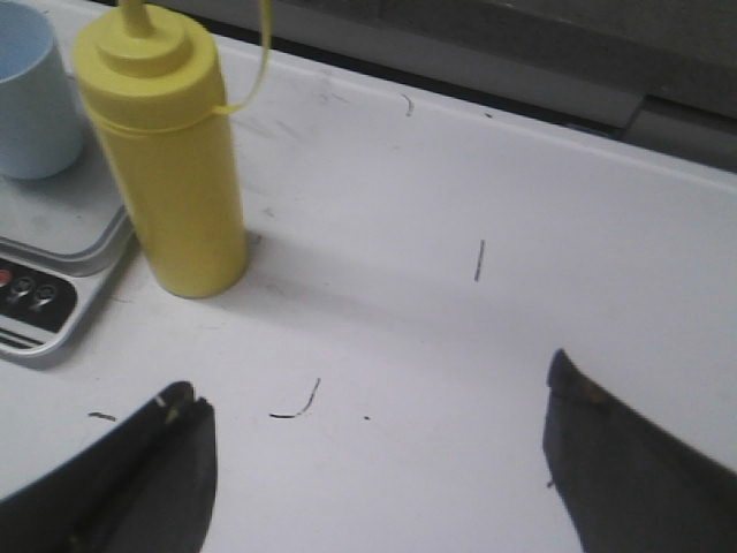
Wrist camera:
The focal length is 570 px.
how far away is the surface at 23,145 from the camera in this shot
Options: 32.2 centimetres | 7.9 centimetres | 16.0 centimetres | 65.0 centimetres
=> 32.2 centimetres
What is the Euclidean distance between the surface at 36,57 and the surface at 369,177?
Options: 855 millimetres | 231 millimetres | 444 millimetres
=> 231 millimetres
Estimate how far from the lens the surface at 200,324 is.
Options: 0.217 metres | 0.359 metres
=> 0.359 metres
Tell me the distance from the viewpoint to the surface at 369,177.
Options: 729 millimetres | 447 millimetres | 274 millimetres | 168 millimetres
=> 447 millimetres
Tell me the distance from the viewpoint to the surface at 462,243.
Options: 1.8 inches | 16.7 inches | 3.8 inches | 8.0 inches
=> 16.7 inches
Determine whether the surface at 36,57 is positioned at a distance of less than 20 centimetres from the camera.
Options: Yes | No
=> No
